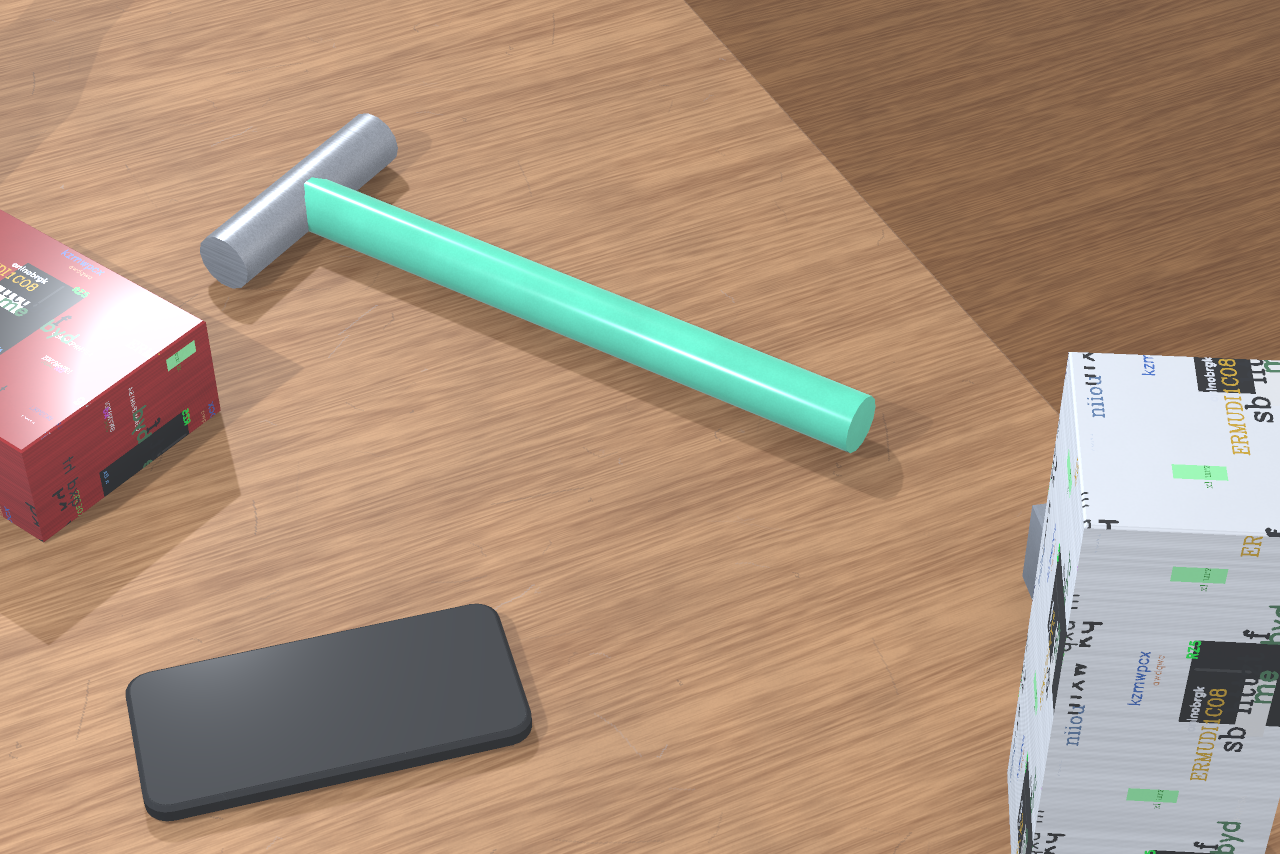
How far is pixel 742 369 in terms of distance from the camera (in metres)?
0.991

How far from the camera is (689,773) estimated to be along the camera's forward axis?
86.5 cm

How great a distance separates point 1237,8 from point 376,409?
2085mm

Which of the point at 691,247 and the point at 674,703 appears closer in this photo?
the point at 674,703

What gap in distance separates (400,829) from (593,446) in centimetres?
20.7

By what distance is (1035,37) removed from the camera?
282.3 cm

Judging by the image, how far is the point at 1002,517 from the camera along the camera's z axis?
0.960 m

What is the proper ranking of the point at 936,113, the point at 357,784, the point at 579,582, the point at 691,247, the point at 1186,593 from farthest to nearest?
the point at 936,113
the point at 691,247
the point at 579,582
the point at 357,784
the point at 1186,593

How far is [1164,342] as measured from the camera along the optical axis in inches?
95.11

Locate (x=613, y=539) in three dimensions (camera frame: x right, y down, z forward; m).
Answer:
(-0.010, 0.044, 0.952)

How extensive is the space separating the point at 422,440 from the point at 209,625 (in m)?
0.127

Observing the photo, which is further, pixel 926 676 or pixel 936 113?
pixel 936 113

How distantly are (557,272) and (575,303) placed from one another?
0.022 m

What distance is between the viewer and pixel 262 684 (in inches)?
34.91

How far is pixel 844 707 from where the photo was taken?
887mm

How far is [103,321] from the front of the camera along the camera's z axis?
0.977 metres

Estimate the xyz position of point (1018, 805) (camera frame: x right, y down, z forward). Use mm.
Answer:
(128, 128, 819)
